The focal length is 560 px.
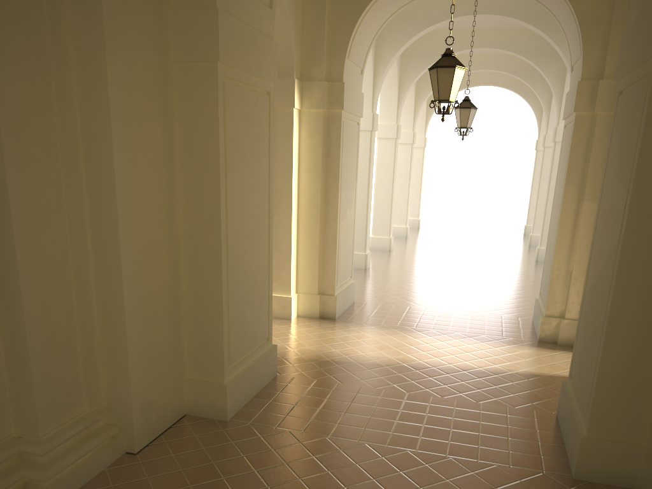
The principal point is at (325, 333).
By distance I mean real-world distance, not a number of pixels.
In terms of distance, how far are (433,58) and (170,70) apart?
13.9 metres

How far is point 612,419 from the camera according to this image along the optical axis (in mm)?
4966

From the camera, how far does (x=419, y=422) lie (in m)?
6.19

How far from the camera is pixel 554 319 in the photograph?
30.0ft

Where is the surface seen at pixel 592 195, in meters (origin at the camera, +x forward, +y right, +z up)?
(8.46, 4.04, 2.09)

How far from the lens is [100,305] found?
4.96 meters

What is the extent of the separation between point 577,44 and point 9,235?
27.3ft

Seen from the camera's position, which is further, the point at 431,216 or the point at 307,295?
the point at 431,216

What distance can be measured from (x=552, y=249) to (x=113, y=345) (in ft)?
23.4

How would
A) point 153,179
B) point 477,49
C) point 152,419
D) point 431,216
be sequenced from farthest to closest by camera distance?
point 431,216 → point 477,49 → point 152,419 → point 153,179

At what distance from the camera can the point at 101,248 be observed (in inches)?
189

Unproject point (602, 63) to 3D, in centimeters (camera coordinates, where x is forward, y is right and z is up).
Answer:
(805, 399, 389)

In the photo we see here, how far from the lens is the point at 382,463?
209 inches

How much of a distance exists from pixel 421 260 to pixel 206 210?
484 inches

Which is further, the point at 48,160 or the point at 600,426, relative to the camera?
the point at 600,426

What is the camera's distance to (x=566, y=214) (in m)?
8.72

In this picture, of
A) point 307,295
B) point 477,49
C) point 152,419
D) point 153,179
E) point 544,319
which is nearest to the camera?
point 153,179

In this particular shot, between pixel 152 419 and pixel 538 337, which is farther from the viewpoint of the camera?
pixel 538 337

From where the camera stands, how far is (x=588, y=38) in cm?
801

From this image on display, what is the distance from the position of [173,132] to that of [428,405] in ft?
13.4

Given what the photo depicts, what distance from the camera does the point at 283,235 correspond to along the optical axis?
9.68m

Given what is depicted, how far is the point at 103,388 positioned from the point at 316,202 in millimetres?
5597

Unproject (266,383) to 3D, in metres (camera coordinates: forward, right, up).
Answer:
(7.09, -0.76, -0.64)
